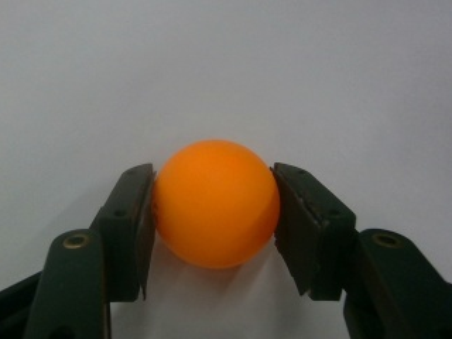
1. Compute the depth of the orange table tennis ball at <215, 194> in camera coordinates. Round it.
7 centimeters
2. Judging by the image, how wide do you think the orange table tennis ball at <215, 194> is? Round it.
3 centimeters
